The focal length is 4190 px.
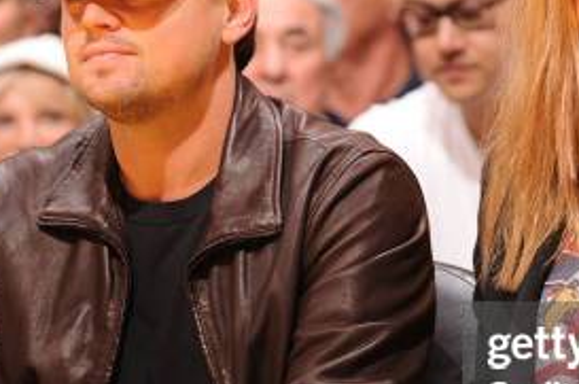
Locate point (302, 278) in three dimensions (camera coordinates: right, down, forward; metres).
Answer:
(0.02, 0.13, 6.03)

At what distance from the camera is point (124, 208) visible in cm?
632

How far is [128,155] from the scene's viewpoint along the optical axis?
6.34m

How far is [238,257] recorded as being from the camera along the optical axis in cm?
605

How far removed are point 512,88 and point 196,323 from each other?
0.74 meters

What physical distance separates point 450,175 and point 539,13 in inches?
96.9

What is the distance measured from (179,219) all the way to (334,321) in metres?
0.44

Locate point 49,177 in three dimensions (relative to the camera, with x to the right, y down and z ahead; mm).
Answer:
(-367, -23, 6416)

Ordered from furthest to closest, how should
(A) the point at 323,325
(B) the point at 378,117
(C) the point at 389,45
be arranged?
1. (C) the point at 389,45
2. (B) the point at 378,117
3. (A) the point at 323,325

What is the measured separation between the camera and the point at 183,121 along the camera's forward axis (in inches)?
248

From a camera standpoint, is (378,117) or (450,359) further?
(378,117)

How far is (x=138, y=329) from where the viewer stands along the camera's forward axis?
6.14 m

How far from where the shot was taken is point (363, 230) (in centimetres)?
599

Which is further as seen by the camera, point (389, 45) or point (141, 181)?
point (389, 45)

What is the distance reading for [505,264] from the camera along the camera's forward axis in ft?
20.3

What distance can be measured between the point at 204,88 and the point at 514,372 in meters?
0.76

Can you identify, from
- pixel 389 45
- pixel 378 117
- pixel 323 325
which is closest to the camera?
pixel 323 325

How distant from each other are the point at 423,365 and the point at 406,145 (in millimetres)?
2984

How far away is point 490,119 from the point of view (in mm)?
6841

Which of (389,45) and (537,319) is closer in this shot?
(537,319)

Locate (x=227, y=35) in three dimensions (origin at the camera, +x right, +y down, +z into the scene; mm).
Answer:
(-93, -238, 6363)

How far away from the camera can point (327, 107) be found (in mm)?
10376

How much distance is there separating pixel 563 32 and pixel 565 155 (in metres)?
0.22
